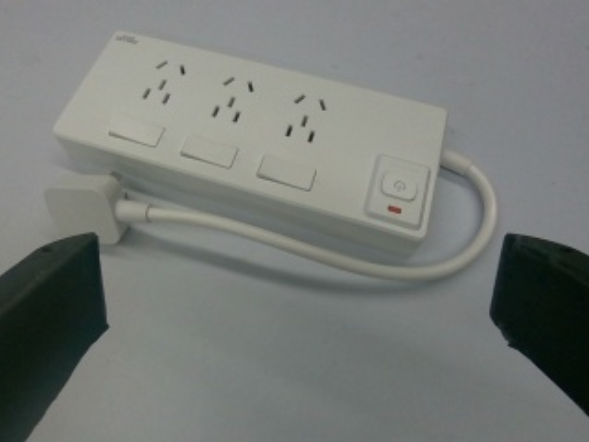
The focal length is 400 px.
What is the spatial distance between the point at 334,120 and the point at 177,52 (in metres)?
0.107

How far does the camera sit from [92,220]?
0.641 ft

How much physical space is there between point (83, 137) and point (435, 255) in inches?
8.03

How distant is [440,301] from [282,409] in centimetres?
9.7

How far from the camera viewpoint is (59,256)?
7.3 centimetres

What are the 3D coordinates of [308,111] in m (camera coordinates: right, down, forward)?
(0.007, -0.062, 0.228)

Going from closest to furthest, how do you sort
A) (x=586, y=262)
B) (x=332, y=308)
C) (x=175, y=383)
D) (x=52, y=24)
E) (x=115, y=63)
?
(x=586, y=262) → (x=175, y=383) → (x=332, y=308) → (x=115, y=63) → (x=52, y=24)

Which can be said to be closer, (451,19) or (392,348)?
(392,348)

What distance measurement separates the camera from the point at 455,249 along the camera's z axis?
0.226 meters

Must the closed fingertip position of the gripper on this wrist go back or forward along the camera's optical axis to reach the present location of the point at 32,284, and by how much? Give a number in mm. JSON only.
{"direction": "back", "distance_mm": 48}

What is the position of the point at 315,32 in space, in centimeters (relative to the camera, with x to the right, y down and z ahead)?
(1.5, -13.4, 28.6)

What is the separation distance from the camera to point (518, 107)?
10.56 inches

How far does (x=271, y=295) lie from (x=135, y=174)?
103 millimetres

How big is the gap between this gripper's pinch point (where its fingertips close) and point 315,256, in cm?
8.3

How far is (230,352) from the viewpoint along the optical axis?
195 mm

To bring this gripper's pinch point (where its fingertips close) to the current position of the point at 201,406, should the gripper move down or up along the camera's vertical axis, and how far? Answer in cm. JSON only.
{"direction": "down", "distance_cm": 7.9}

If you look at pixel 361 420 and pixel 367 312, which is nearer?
pixel 361 420

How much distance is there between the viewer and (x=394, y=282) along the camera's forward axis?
21.6 cm

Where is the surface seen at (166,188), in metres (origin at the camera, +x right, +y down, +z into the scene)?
(-0.073, -0.018, 0.223)

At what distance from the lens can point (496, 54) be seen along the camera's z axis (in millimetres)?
287

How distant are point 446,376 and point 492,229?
8.1 centimetres

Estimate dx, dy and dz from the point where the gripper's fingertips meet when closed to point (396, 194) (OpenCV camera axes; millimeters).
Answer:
(52, -22, 94)

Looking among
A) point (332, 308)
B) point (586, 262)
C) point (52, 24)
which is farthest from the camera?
point (52, 24)

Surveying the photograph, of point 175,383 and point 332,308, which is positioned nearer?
point 175,383

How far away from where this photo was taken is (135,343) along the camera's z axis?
0.194 meters

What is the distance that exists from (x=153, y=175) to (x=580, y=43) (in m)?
0.303

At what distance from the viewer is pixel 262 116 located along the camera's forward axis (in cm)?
22.4
